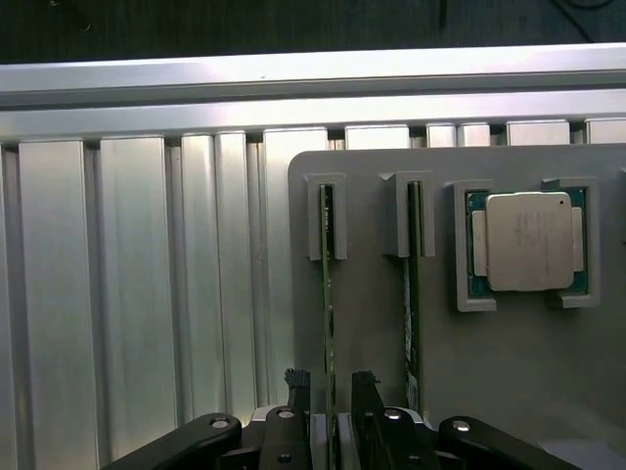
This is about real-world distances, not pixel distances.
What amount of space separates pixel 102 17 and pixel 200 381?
3.842ft

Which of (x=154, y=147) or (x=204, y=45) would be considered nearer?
(x=154, y=147)

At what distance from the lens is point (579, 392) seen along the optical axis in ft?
0.596

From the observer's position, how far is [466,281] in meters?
0.169

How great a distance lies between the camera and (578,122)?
18.9 cm

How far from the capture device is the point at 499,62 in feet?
0.619

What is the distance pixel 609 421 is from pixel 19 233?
11.79 inches

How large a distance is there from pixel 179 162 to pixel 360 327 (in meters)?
0.119

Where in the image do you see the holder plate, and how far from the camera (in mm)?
(371, 324), 179 mm

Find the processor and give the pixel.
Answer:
(528, 240)

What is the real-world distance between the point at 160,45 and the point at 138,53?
0.206 ft

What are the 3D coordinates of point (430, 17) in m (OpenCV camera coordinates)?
(0.323, -0.605, 1.039)

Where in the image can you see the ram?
[327,284]

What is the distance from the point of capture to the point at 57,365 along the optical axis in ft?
0.609

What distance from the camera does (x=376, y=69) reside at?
18.8 cm

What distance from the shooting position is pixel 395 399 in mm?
179

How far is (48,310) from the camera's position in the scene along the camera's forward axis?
0.608 ft

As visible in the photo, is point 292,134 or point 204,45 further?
point 204,45

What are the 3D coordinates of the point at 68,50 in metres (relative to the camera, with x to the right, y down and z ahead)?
(-0.644, -0.500, 1.008)

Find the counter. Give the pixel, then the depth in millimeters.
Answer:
[147,295], 186 millimeters

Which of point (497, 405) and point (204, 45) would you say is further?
point (204, 45)
